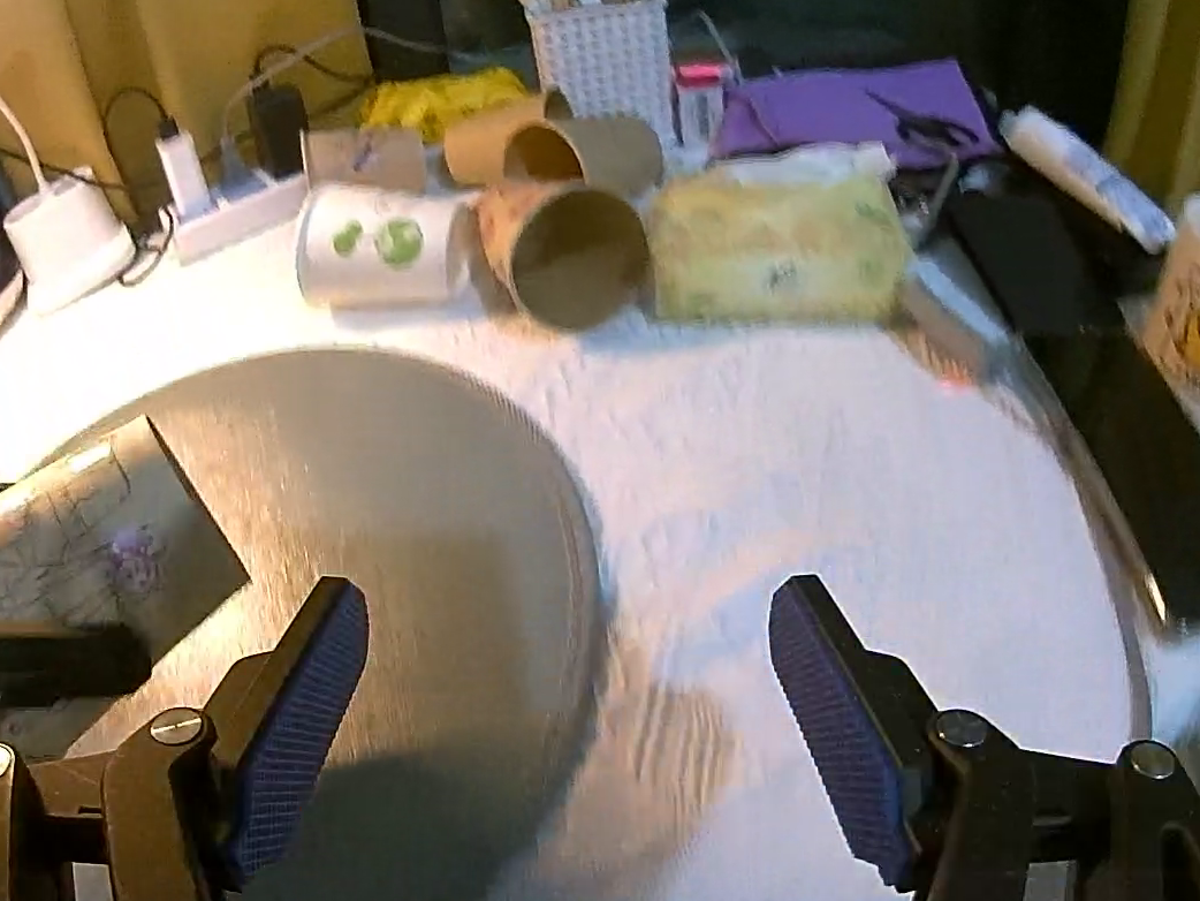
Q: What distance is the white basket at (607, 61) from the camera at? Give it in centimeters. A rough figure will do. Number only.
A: 46
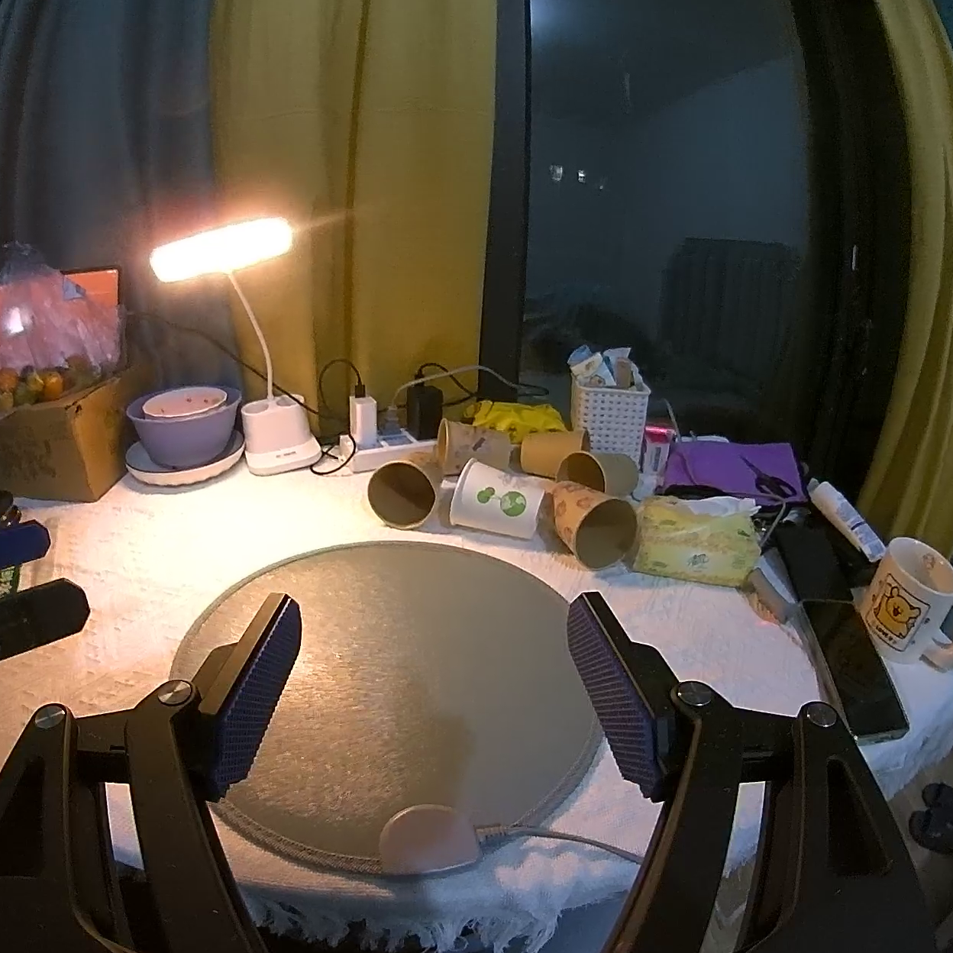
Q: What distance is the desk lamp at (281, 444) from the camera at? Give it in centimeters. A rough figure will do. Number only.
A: 62
